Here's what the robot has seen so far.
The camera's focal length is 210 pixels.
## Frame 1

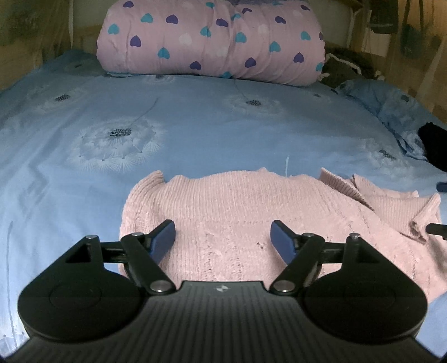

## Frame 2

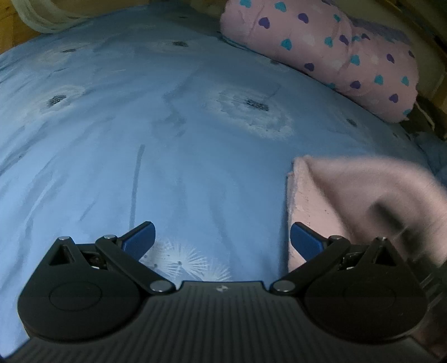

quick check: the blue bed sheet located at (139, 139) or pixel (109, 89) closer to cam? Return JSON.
{"estimate": "blue bed sheet located at (139, 139)"}
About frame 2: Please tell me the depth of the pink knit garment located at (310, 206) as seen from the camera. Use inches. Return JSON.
{"estimate_in": 8.5}
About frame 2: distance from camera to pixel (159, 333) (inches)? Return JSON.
{"estimate_in": 1.6}
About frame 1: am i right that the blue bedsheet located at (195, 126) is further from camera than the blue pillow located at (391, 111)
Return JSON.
{"estimate": false}
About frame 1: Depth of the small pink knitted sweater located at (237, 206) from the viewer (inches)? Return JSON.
{"estimate_in": 7.7}
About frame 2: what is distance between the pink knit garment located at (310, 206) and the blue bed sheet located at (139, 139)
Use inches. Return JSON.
{"estimate_in": 8.8}
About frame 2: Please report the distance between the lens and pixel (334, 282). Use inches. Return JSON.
{"estimate_in": 2.2}
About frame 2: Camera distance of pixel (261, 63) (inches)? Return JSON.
{"estimate_in": 24.4}
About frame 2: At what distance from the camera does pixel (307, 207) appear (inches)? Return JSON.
{"estimate_in": 8.4}
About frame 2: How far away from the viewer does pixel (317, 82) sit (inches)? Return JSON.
{"estimate_in": 26.3}
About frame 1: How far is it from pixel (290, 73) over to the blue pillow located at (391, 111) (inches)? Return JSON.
{"estimate_in": 17.2}
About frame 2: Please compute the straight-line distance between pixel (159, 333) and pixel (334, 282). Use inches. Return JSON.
{"estimate_in": 2.2}
